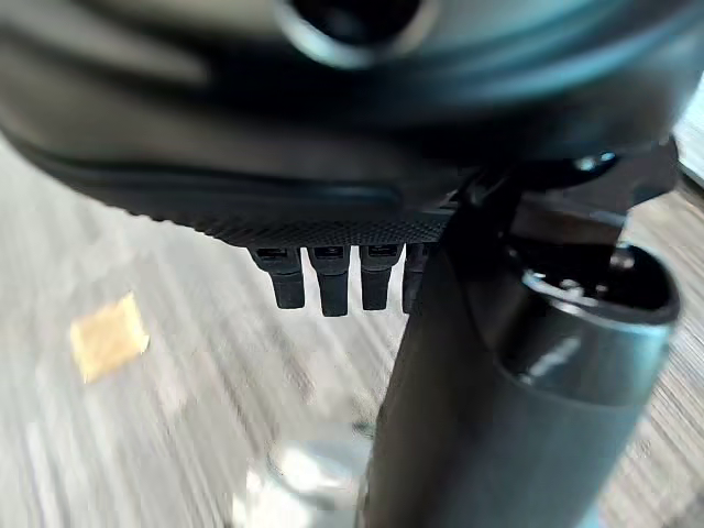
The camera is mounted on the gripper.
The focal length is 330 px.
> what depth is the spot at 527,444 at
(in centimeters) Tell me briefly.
The depth of the spot at 527,444 is 5.9 centimeters.
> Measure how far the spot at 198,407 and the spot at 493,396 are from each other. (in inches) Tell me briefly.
From the spot at 198,407 to the spot at 493,396 it is 30.1 inches.
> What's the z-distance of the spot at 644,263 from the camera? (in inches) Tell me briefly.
In camera coordinates, the spot at 644,263 has a depth of 2.3 inches.
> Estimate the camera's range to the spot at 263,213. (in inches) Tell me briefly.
The camera sees the spot at 263,213 at a depth of 2.6 inches.
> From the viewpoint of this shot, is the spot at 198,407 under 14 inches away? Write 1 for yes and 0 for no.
0
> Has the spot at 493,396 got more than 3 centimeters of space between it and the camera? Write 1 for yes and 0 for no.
1
